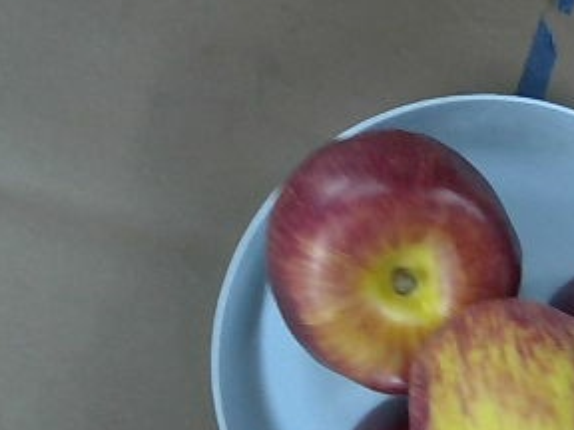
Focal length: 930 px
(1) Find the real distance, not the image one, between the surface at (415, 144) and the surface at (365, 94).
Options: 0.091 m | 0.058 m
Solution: 0.058 m
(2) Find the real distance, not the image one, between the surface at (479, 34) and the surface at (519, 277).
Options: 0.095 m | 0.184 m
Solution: 0.095 m
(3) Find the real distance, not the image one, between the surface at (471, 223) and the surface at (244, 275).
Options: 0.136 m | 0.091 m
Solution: 0.091 m
